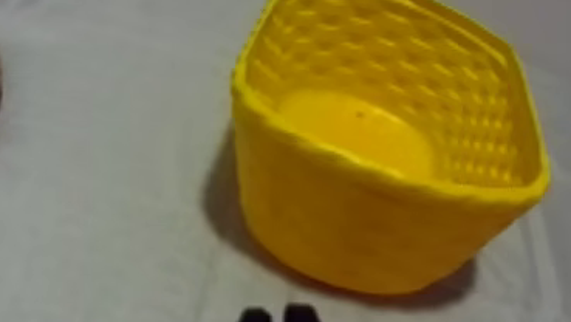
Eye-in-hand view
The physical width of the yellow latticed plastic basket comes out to 0.16 m.
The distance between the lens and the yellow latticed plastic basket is 0.46 m.
